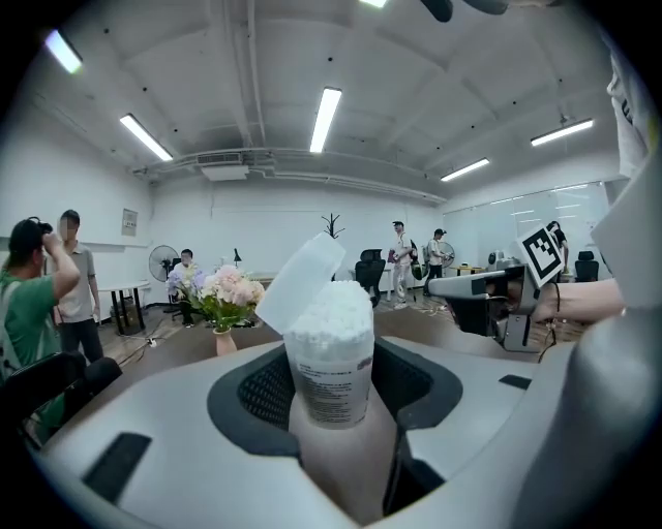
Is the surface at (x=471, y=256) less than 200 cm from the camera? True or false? False.
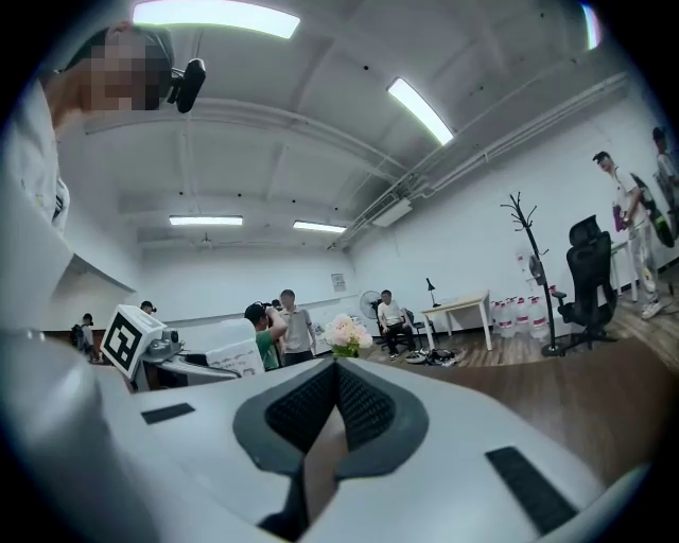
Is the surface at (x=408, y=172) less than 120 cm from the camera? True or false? False.
